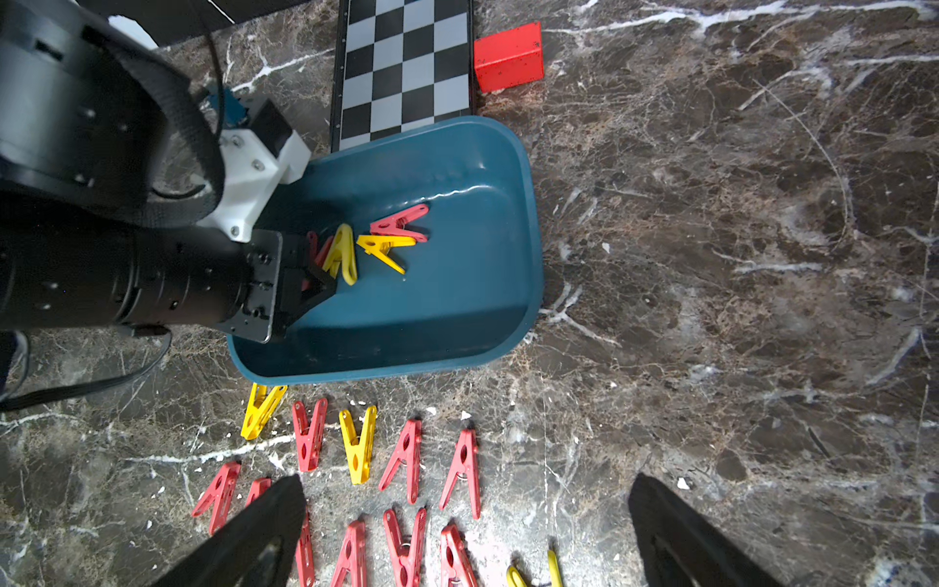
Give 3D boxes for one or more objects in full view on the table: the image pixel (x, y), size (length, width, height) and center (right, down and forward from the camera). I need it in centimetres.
red box: [513, 57]; [5.7, 2.9, 2.9]; [3.6, -19.4, 30.3] cm

